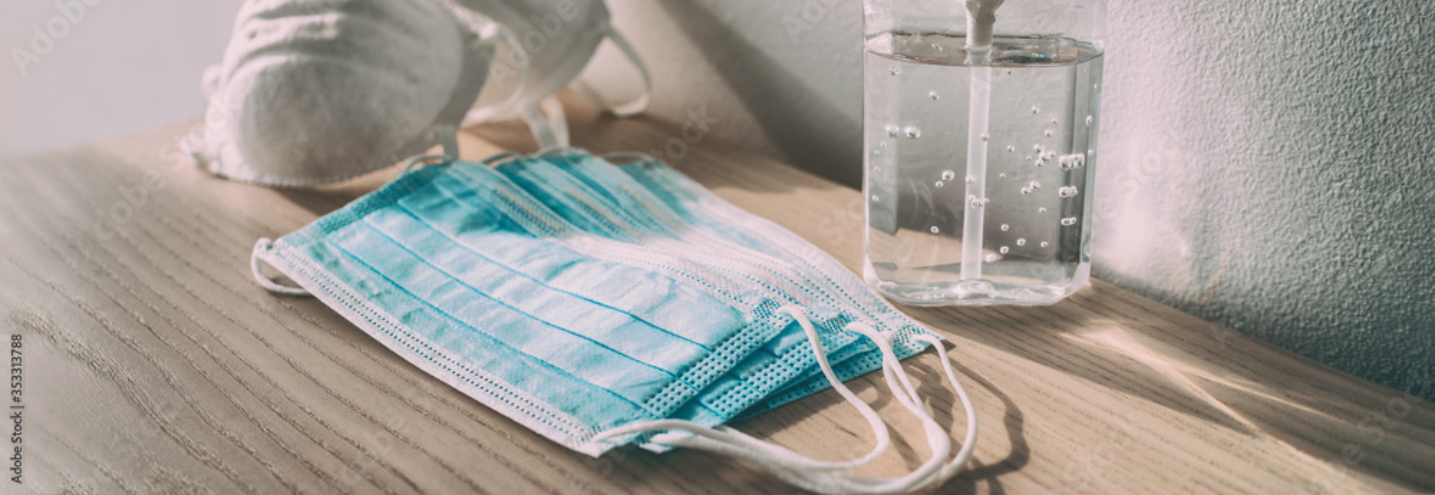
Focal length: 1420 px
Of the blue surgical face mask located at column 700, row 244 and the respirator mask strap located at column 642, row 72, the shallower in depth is the blue surgical face mask.
